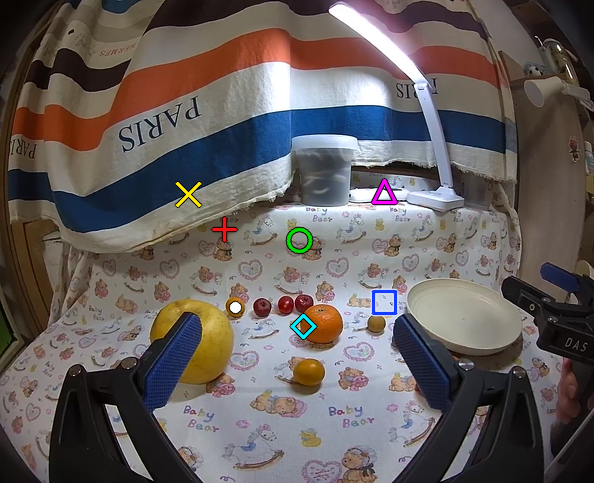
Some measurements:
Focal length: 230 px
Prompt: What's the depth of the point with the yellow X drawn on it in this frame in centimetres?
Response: Roughly 26.3 cm.

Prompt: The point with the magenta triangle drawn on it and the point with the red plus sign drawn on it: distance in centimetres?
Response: Roughly 28.3 cm.

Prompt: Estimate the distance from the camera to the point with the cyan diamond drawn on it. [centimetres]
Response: Roughly 25.4 cm.

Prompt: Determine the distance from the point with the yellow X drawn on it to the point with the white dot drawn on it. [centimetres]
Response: Roughly 16.5 cm.

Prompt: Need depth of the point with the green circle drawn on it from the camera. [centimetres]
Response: Roughly 32.9 cm.

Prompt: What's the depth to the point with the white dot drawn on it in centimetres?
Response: Roughly 30.4 cm.

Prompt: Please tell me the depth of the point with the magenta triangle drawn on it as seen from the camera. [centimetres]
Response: Roughly 38.4 cm.

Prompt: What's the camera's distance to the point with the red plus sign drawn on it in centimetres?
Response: Roughly 31.6 cm.

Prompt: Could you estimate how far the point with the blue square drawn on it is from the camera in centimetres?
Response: Roughly 33.9 cm.

